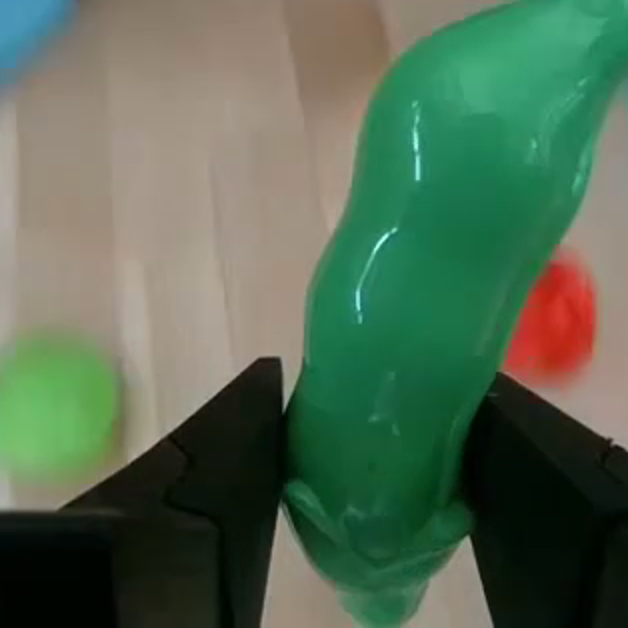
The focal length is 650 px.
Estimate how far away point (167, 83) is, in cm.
32.2
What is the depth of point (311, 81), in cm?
31.3
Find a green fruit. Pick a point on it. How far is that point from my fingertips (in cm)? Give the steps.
Where the fingertips would meet: at (370, 388), depth ≈ 11.0 cm
Green fruit: at (49, 407), depth ≈ 22.5 cm
Ahead = object depth - fingertip depth = 22.5 - 11.0 = 11.5 cm
Right of the fingertips ≈ -10.1 cm
Down from the fingertips ≈ 2.7 cm
Straight-line distance = sqrt(ahead^2 + right^2 + down^2) = sqrt(11.5^2 + (-10.1)^2 + 2.7^2) = 15.5 cm
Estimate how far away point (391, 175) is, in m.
0.075
